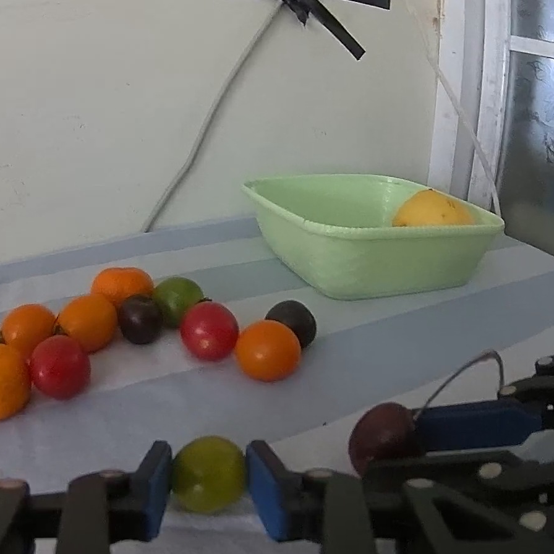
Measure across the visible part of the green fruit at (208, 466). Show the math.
True span ≈ 2.5 cm
Opposite edges: (208, 436), (208, 514)
Span in pixels = 514 - 436 = 78 px
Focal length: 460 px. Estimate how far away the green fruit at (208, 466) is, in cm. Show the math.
Depth = focal length * true span / span in pixels = 460 * 2.5 / 78 = 14.7 cm
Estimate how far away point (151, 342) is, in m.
0.250
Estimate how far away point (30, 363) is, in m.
0.196
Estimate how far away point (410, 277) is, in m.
0.284
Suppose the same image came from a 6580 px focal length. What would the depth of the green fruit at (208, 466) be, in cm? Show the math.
Depth = focal length * true span / span in pixels = 6580 * 2.5 / 78 = 210.9 cm
